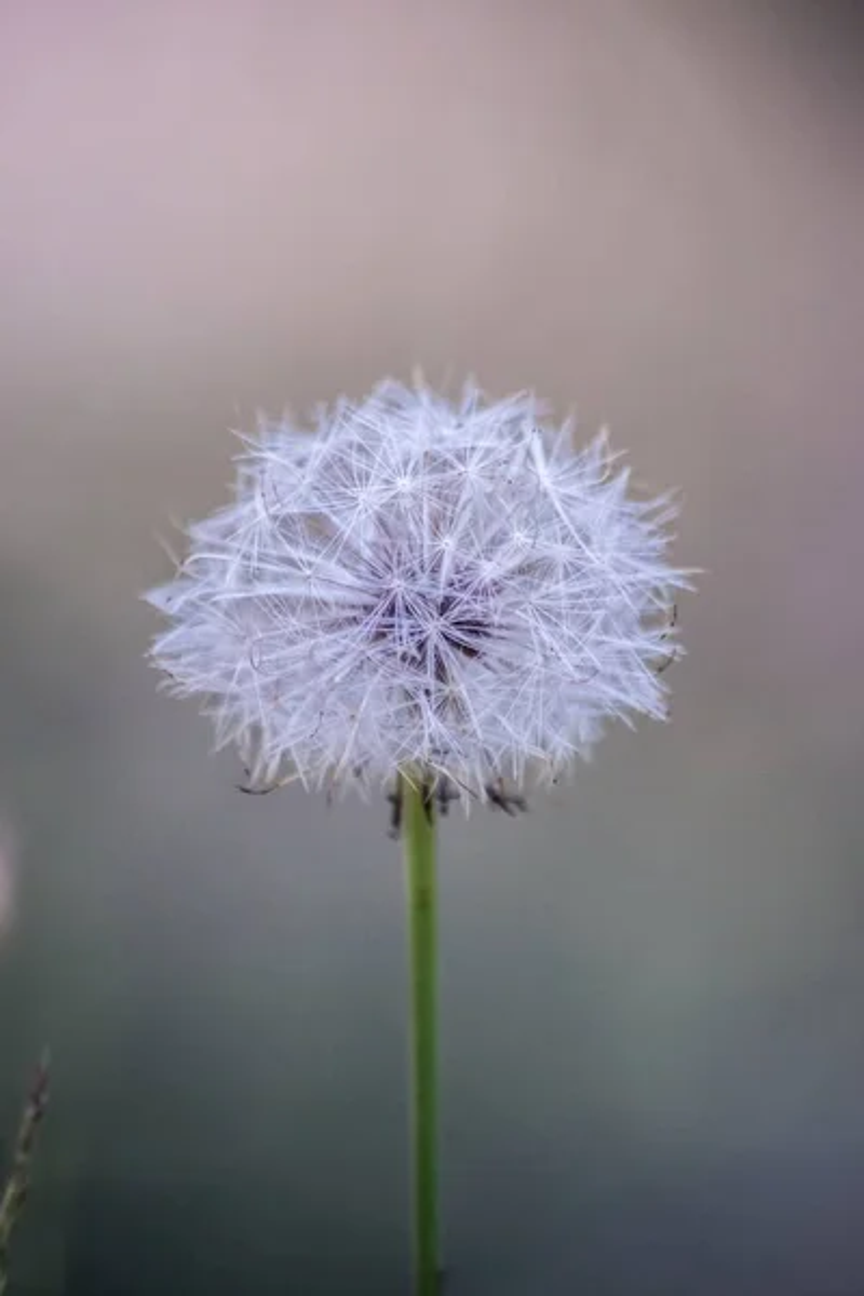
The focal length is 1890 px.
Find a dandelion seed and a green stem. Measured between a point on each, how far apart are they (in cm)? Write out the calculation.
Dandelion seed: at (422, 595), depth ≈ 15.6 cm
Green stem: at (424, 1033), depth ≈ 14.9 cm
Difference in the image plane ≈ 3.5 cm
Depth difference = 15.6 - 14.9 = 0.7 cm
Straight-line distance = sqrt(difference in the image plane^2 + depth difference^2) = sqrt(3.5^2 + 0.7^2) = 3.6 cm
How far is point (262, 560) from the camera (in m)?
0.16
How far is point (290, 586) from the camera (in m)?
0.16
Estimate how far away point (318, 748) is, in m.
0.16
